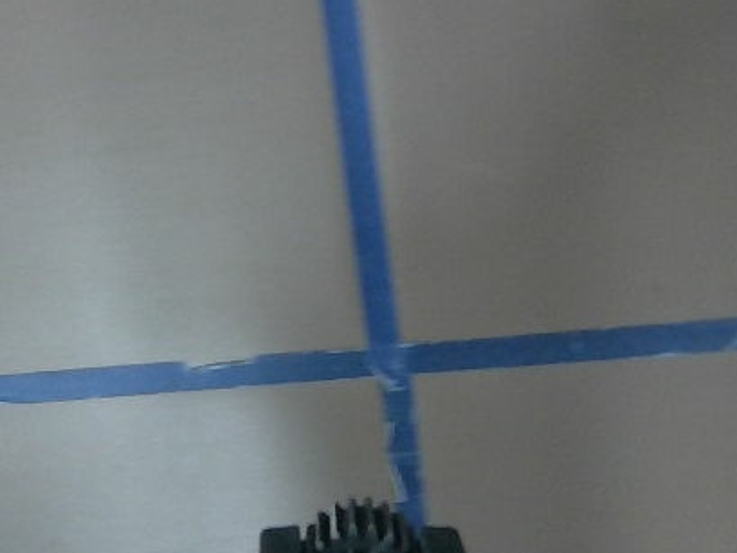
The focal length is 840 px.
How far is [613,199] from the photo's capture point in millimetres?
238

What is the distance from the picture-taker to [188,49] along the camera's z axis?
227 mm

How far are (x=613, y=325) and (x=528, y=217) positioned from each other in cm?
4.0

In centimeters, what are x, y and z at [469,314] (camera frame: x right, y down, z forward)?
(2.9, 1.1, 24.5)

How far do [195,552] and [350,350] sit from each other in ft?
0.28

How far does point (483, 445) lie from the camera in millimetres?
255

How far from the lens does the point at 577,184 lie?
23.7 cm

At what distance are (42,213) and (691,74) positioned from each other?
184mm

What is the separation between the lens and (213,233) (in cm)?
24.0

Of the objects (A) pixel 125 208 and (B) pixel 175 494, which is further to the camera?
(B) pixel 175 494

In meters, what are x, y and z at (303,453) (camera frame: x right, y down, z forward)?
(-0.020, 0.054, 0.256)

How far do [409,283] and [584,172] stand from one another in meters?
0.06

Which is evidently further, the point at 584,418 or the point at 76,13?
the point at 584,418

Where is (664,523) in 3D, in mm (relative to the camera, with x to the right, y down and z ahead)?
(89, 75, 261)

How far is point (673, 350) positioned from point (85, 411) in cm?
17.6

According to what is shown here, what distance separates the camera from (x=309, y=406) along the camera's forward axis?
252mm

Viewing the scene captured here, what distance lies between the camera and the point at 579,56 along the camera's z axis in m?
0.23

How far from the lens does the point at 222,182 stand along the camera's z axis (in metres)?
0.24

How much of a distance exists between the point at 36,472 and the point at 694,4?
0.766 ft

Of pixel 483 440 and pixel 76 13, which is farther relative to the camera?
pixel 483 440

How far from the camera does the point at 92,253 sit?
9.48 inches
